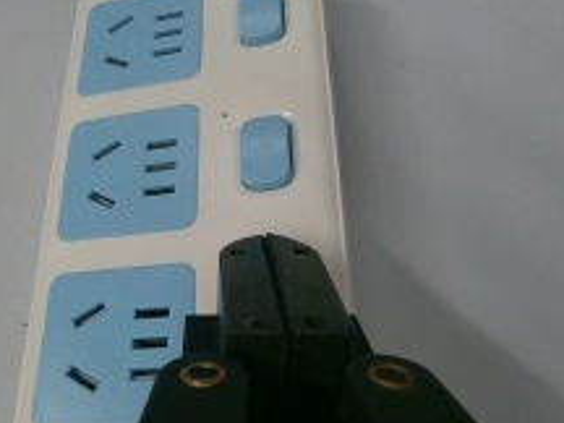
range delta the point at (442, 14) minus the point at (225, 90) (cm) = 3.8
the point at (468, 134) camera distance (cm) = 15.7
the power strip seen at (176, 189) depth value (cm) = 12.8
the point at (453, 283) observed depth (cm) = 13.9
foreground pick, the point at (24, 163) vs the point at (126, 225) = point at (126, 225)
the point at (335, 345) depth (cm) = 7.4
